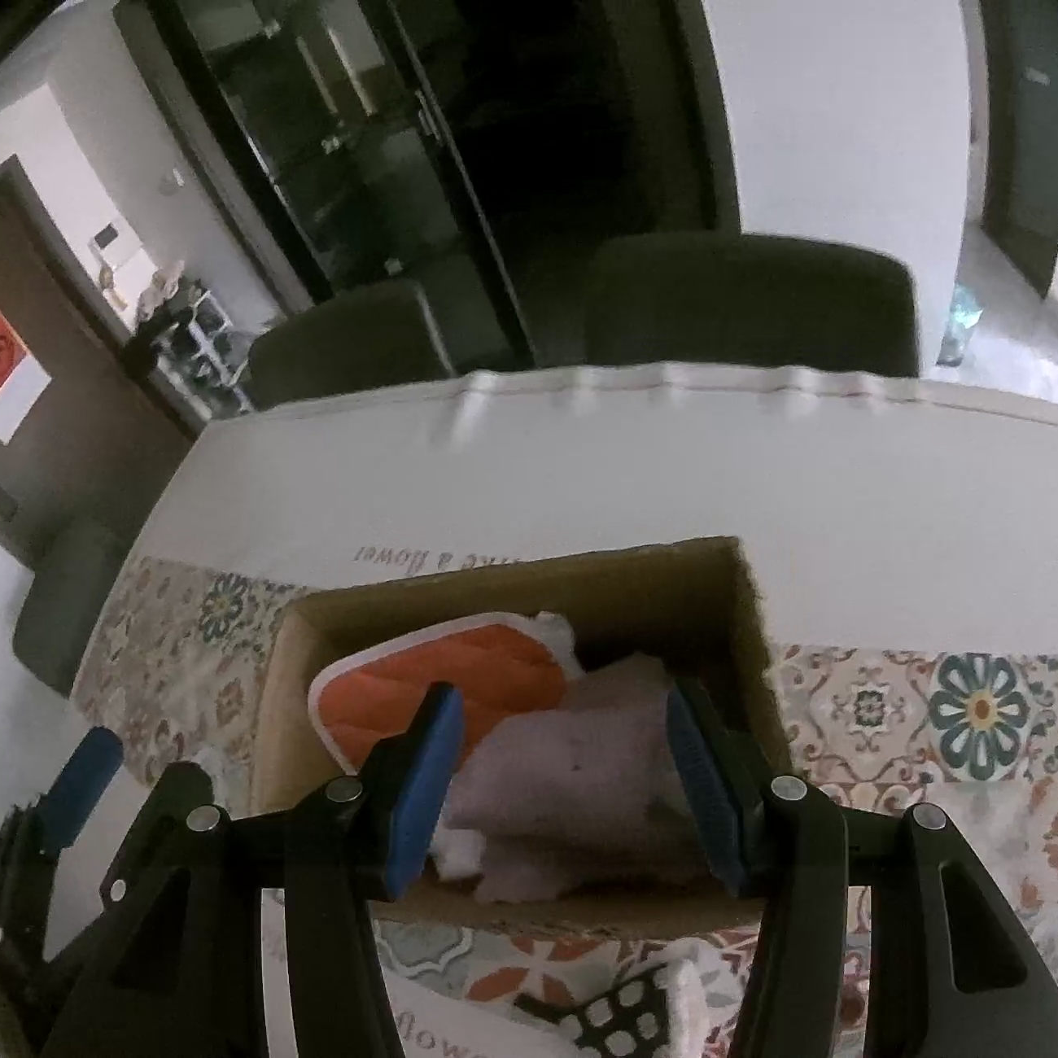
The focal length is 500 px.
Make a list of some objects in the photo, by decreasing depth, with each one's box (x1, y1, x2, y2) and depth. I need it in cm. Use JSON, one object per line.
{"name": "dark chair", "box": [245, 280, 455, 409], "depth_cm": 59.4}
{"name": "dark chair", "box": [584, 232, 920, 377], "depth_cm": 44.0}
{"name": "orange oven mitt", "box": [308, 613, 583, 771], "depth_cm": 26.2}
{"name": "cardboard box", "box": [251, 538, 789, 938], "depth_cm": 22.7}
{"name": "light purple cloth", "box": [442, 654, 705, 902], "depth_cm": 18.7}

